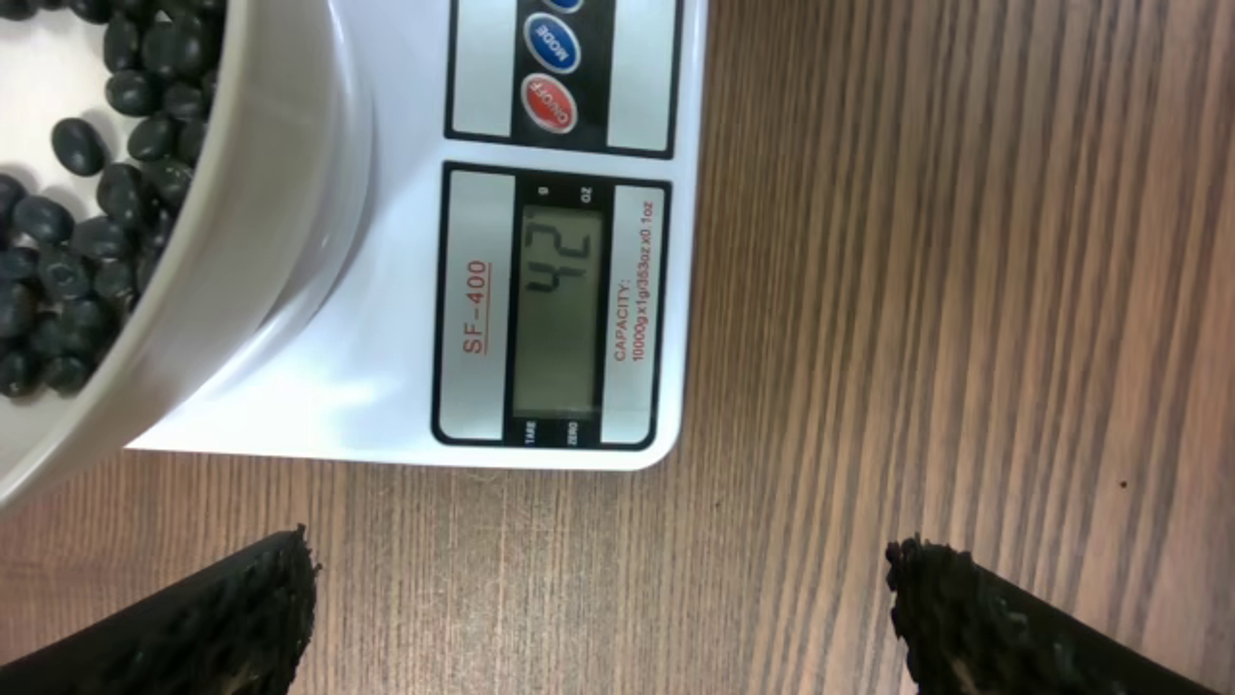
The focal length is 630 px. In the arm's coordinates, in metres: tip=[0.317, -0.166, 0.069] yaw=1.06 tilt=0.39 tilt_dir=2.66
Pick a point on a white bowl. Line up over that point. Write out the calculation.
White bowl: pixel (273, 209)
Where the gripper would land: (619, 465)
Error right in the image ≈ -0.049 m
Error up in the image ≈ 0.054 m
Image right, in the arm's axes = (cos(yaw), sin(yaw)) = (cos(1.06), sin(1.06)) = (0.489, 0.872)
Image up, in the arm's axes = (-sin(yaw), cos(yaw)) = (-0.872, 0.489)
Move = error right × image right + error up × image up = -0.049 × (0.489, 0.872) + 0.054 × (-0.872, 0.489) = (-0.071, -0.016) m
New position = tip + move = (0.317, -0.166) + (-0.071, -0.016) = (0.246, -0.182) m
Length of the move = √((-0.071)² + (-0.016)²) = 0.073 m
Lined up before moving (within 0.02 m)? 0.073 ≥ 0.02, so no
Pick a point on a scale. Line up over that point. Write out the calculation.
Scale: pixel (487, 354)
Where the gripper would land: (619, 465)
Error right in the image ≈ -0.032 m
Error up in the image ≈ 0.029 m
Image right, in the arm's axes = (cos(yaw), sin(yaw)) = (cos(1.06), sin(1.06)) = (0.489, 0.872)
Image up, in the arm's axes = (-sin(yaw), cos(yaw)) = (-0.872, 0.489)
Move = error right × image right + error up × image up = -0.032 × (0.489, 0.872) + 0.029 × (-0.872, 0.489) = (-0.041, -0.014) m
New position = tip + move = (0.317, -0.166) + (-0.041, -0.014) = (0.276, -0.180) m
Length of the move = √((-0.041)² + (-0.014)²) = 0.043 m
Lined up before moving (within 0.02 m)? 0.043 ≥ 0.02, so no
